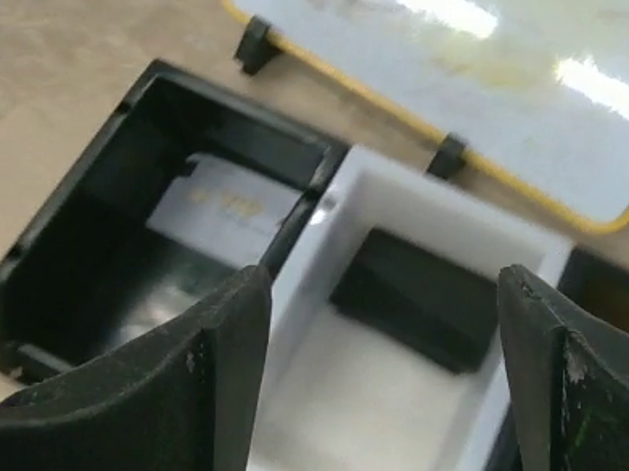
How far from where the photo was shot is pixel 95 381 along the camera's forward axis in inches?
3.32

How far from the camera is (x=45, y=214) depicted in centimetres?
32.2

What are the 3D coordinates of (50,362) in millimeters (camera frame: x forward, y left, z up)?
(334, 131, -63)

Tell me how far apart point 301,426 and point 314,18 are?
0.806ft

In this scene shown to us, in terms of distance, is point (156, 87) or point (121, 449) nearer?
point (121, 449)

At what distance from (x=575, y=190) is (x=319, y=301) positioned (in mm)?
162

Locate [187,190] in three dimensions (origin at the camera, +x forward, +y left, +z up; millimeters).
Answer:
(401, 78, 28)

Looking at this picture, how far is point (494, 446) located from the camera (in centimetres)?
27.3

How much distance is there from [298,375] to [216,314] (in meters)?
0.26

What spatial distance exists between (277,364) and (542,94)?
0.697ft

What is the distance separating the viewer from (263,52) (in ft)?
1.36

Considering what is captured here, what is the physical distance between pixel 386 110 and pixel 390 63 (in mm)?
29

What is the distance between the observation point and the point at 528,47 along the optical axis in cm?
35.1

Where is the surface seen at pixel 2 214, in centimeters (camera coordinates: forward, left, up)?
(41.3, 19.2, 1.3)

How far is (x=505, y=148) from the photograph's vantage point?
0.36m

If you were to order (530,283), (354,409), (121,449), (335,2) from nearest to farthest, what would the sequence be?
(121,449), (530,283), (354,409), (335,2)

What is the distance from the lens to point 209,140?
1.297ft

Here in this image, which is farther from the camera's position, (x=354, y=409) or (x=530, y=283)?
(x=354, y=409)

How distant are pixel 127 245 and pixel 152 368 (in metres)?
0.31

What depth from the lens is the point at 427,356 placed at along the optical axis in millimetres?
353

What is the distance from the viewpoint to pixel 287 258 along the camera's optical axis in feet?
1.01

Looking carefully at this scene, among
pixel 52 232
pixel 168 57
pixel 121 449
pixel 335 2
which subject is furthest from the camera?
pixel 168 57

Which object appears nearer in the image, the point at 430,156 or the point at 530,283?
the point at 530,283
